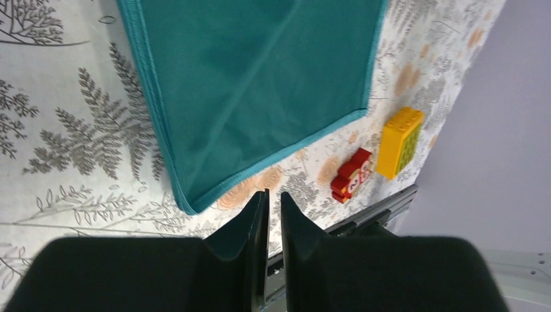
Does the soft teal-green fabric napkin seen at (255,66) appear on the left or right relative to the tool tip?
Left.
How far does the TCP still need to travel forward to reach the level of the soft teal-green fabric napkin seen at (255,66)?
87mm.
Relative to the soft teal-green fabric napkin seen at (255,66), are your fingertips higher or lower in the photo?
Lower.
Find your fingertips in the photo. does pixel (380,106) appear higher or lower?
Higher.
